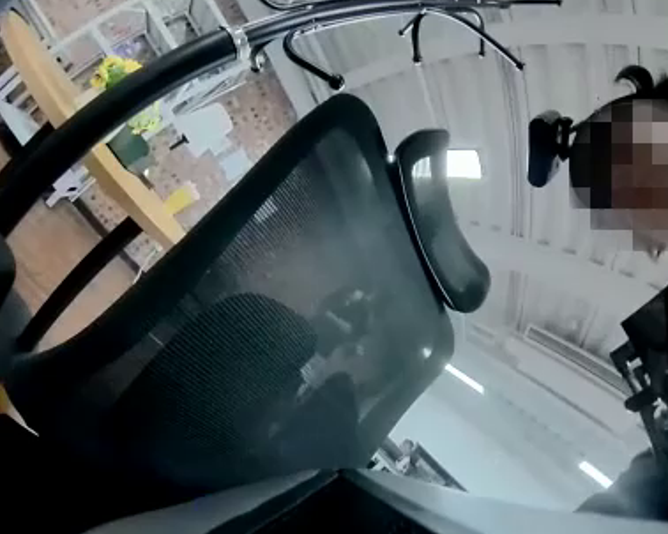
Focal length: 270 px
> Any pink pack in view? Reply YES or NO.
NO
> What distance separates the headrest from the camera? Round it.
Close to 43 cm.
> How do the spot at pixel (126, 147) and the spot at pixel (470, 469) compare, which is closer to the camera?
The spot at pixel (126, 147), by the look of it.
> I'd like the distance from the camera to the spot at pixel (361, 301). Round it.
I'd estimate 34 cm.
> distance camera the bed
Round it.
This image doesn't seem to have a bed in it.
